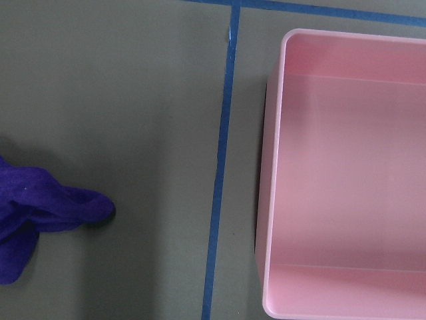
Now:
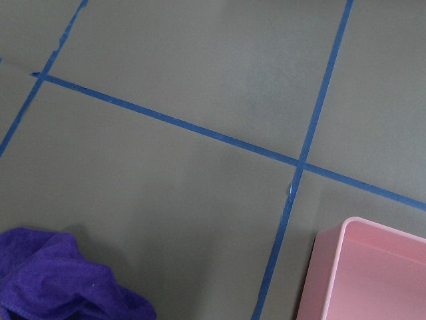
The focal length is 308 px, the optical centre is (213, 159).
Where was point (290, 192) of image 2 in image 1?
[230, 38]
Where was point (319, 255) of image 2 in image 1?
[270, 95]
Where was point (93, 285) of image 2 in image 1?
[27, 188]
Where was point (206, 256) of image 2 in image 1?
[151, 133]
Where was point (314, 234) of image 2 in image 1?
[265, 79]
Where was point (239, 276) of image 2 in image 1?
[192, 144]
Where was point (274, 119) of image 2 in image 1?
out of view
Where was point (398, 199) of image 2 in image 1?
[354, 16]
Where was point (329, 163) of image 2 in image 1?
out of view
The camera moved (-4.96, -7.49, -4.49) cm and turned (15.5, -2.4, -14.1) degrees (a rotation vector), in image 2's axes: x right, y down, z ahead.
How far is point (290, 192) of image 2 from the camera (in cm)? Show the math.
Same point in image 1: (230, 38)
Lens distortion: small
Without the rotation = (230, 38) rotated by (-15.5, 2.4, 14.1) degrees = (259, 135)
Shift in y = 135 - 192 = -57 px
Pixels from centre = 135 - 159 = -24 px
Depth = (focal length × move down - pixels from centre × move ahead) / shift = (308 × (-7.49) - (-24) × (-4.49)) / (-57) = (-2306.92 - 107.76) / (-57) = -2414.68 / (-57) = 42.4 cm
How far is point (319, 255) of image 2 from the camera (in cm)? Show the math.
Same point in image 1: (270, 95)
Lens distortion: small
Without the rotation = (270, 95) rotated by (-15.5, 2.4, 14.1) degrees = (286, 196)
Shift in y = 196 - 255 = -59 px
Pixels from centre = 196 - 159 = 37 px
Depth = (focal length × move down - pixels from centre × move ahead) / shift = (308 × (-7.49) - 37 × (-4.49)) / (-59) = (-2306.92 - (-166.13)) / (-59) = -2140.79 / (-59) = 36.3 cm
